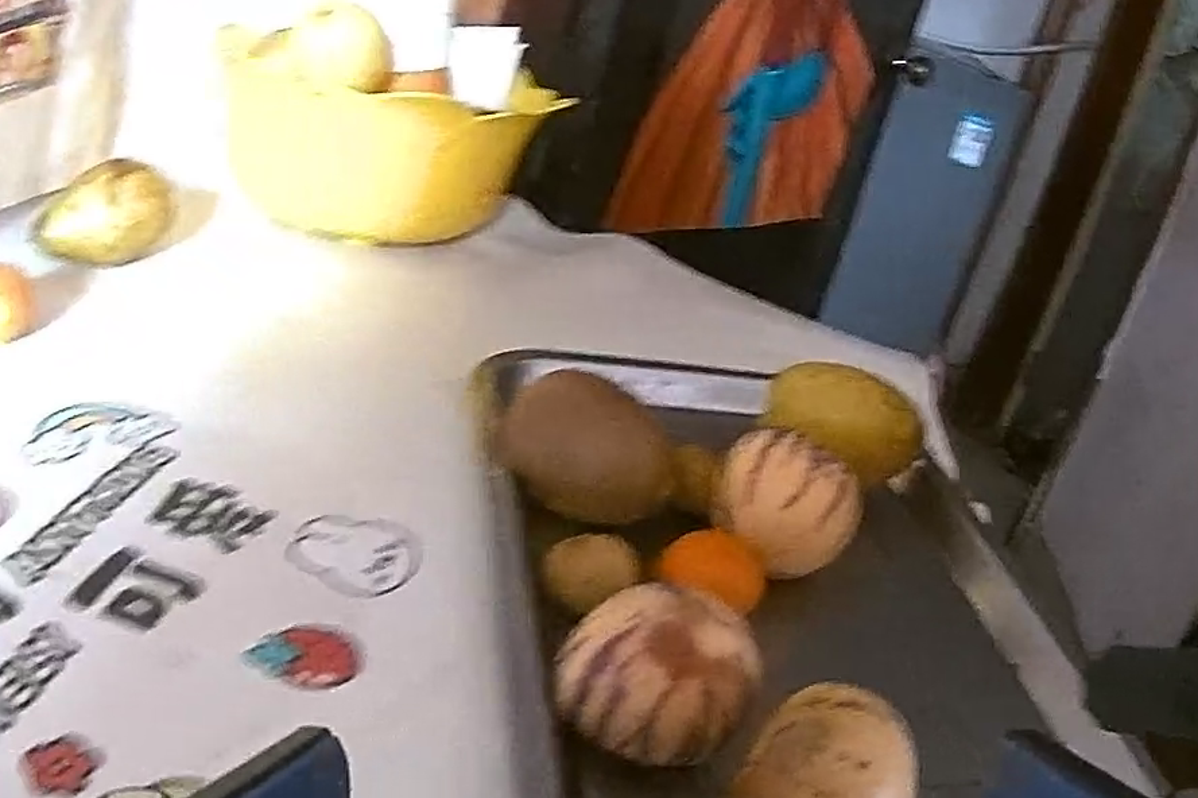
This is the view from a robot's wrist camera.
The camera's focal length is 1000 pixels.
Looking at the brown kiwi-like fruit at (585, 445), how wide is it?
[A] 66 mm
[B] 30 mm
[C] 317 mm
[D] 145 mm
[A] 66 mm
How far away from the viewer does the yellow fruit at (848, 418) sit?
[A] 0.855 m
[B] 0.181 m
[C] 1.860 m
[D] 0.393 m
[D] 0.393 m
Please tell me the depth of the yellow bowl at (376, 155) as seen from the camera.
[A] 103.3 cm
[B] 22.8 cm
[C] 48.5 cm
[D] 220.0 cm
[C] 48.5 cm
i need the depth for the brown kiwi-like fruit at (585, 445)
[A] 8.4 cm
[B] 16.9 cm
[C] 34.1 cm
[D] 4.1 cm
[C] 34.1 cm
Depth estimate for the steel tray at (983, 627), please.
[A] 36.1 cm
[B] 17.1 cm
[A] 36.1 cm
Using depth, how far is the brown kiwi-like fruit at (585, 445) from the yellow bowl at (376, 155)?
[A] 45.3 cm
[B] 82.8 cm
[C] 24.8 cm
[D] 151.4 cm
[C] 24.8 cm
